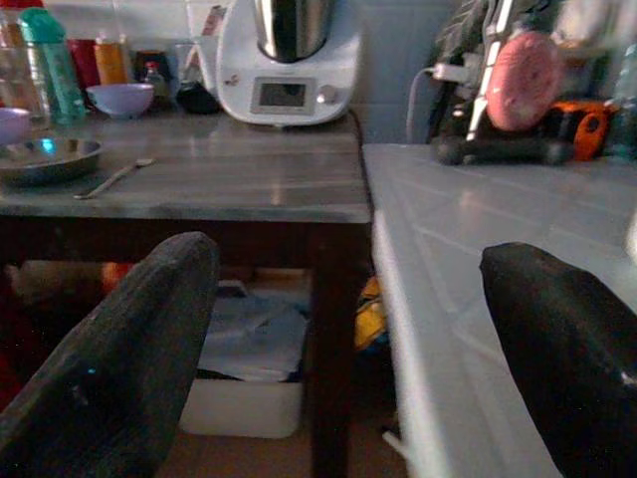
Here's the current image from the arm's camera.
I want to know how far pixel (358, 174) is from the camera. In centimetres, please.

Maybe 53.1 centimeters.

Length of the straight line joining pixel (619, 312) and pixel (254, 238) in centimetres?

Just about 40.3 centimeters.

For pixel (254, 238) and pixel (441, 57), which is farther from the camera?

My answer is pixel (441, 57).

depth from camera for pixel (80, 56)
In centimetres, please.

Looks like 92.7 centimeters.

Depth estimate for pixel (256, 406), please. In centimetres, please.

Its depth is about 92.2 centimeters.

